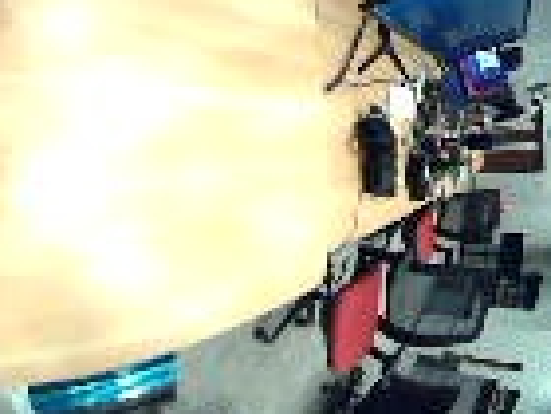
Question: Is the surface at (17,143) at less than 8 centimetres from the camera? Yes or no?
Answer: no

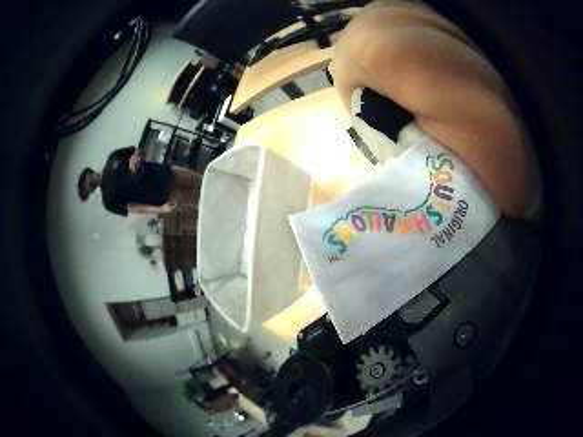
Question: Is the surface at (334,148) at less than 40 centimetres from the camera? Yes or no?
Answer: yes

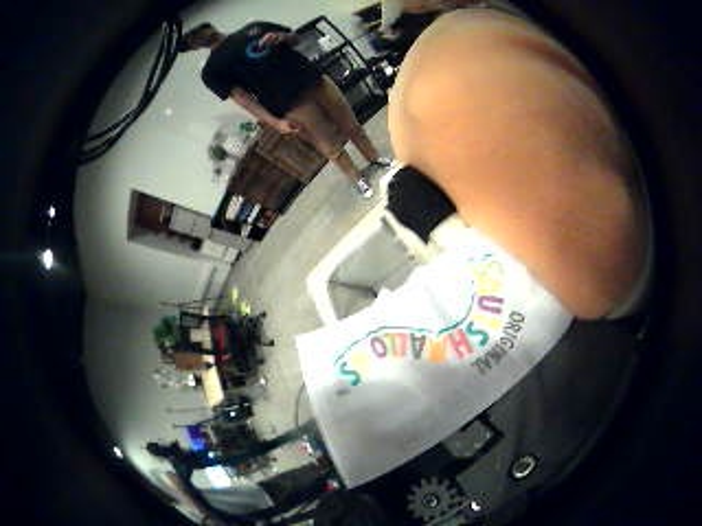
Question: Is the surface at (244,255) at less than 150 centimetres from the camera? Yes or no?
Answer: no

